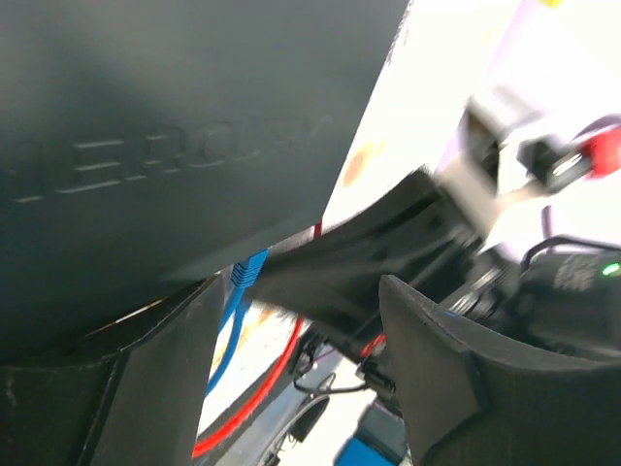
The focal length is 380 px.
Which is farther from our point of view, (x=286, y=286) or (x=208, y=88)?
(x=286, y=286)

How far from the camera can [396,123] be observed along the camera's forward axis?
0.33 meters

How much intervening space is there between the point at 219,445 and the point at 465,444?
403 millimetres

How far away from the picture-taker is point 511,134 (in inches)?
6.58

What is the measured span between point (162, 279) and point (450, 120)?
1.683 feet

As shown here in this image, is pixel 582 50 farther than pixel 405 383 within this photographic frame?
Yes

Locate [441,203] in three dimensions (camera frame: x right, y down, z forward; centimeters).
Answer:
(7.0, -1.7, 19.2)

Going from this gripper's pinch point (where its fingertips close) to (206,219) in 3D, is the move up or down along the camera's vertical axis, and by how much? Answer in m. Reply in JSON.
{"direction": "up", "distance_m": 0.023}

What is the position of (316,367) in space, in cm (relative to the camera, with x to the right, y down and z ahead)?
(2.4, 22.2, 64.5)

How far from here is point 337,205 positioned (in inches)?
12.36

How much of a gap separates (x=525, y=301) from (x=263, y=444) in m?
0.57

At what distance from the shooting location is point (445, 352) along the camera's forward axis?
80 millimetres

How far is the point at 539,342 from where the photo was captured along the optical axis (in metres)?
0.24

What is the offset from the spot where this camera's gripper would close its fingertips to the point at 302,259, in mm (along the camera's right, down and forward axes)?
(1, -6, 57)

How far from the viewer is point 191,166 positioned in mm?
104

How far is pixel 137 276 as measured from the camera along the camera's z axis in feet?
0.36

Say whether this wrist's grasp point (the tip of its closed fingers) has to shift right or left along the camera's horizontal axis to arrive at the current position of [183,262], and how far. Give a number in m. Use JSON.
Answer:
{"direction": "left", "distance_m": 0.037}

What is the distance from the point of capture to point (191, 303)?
0.11 meters

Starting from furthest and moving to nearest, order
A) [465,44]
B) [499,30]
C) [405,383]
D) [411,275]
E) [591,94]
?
1. [591,94]
2. [499,30]
3. [465,44]
4. [411,275]
5. [405,383]

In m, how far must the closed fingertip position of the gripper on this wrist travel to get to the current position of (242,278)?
0.05

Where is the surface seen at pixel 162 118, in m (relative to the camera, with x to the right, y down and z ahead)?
(-0.032, -0.027, 0.087)

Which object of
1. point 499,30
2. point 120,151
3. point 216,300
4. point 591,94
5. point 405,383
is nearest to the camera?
point 120,151

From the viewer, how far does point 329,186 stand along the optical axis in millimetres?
173

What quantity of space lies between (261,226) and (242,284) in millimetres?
57

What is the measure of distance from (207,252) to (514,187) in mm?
150

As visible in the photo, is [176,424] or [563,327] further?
[563,327]

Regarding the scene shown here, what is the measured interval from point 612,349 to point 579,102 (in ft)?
1.56
